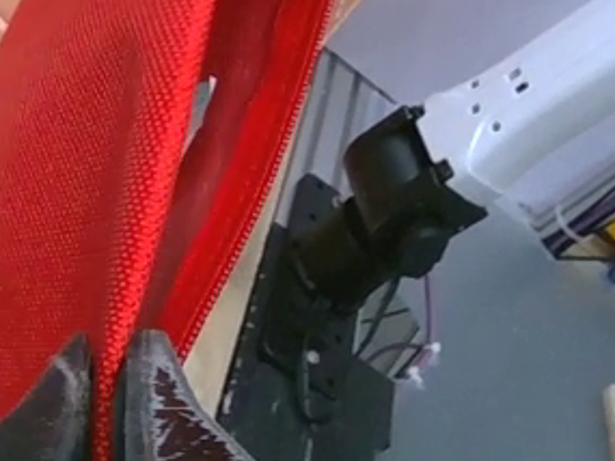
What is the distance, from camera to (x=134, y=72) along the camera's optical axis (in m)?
0.158

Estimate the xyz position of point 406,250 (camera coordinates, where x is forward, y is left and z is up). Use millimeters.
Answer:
(608, -60, -13)

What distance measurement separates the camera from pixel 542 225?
970 millimetres

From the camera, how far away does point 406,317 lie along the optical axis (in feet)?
2.404

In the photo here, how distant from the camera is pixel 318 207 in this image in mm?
735

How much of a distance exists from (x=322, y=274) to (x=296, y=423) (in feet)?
0.366

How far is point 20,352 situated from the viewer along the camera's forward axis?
0.551ft

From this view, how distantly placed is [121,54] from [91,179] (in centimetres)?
2.4

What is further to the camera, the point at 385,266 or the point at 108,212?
the point at 385,266

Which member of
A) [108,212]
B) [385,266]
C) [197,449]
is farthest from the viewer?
[385,266]

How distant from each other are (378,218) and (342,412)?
0.131 meters

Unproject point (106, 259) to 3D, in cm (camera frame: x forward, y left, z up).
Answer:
(14.7, 3.3, -0.5)

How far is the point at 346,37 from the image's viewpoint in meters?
0.892

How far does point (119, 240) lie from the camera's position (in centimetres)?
14.5

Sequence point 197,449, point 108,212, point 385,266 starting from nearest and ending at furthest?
point 197,449 → point 108,212 → point 385,266

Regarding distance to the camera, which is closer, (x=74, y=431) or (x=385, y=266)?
(x=74, y=431)

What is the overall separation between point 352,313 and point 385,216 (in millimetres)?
106

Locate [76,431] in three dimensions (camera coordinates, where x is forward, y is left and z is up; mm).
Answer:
(106, 27, -23)

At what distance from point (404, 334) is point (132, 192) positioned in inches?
23.02

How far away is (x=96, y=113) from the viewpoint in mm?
163

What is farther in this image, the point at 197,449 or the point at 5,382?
the point at 5,382

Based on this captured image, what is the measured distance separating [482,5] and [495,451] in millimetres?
388

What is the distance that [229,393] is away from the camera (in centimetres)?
57.6
